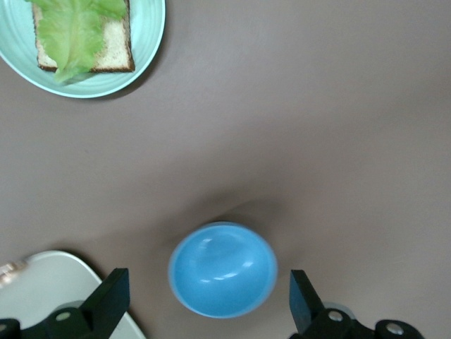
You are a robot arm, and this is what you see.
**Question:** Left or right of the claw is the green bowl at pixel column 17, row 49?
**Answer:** Left

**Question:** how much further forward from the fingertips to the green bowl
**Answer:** 6.4 inches

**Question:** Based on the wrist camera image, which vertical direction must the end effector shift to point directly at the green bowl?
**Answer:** Up

